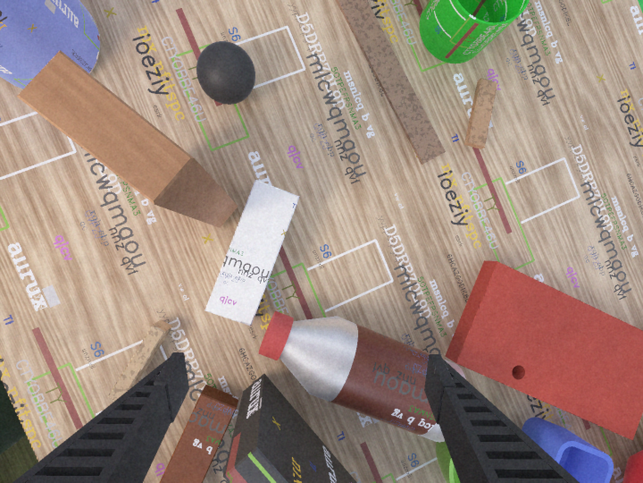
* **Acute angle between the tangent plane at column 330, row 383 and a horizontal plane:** 21°
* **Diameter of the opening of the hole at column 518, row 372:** 1.1 cm
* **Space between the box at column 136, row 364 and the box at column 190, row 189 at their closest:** 7.8 cm
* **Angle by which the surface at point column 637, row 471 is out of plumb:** 16°
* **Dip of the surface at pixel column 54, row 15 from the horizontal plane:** 90°
